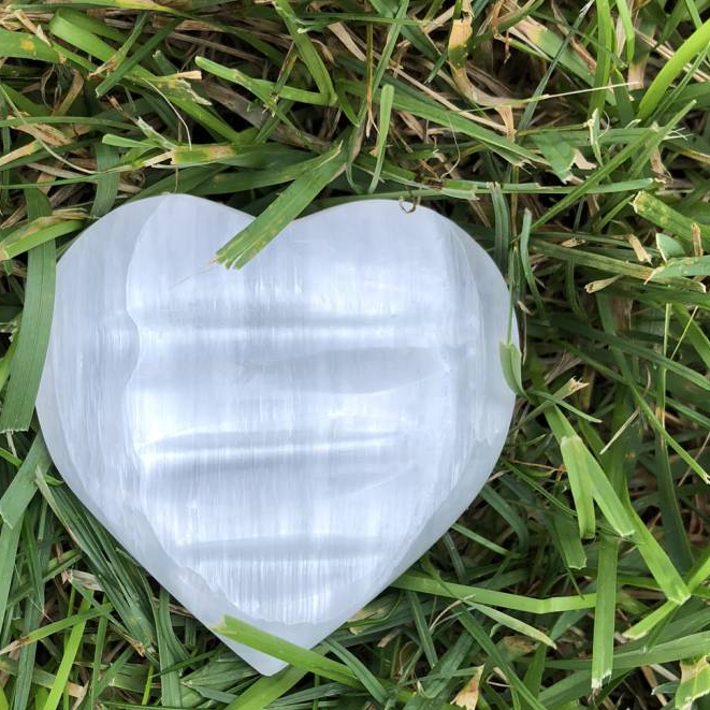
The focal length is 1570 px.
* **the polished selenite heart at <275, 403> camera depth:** 22.5 cm
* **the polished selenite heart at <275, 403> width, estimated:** 6.8 cm
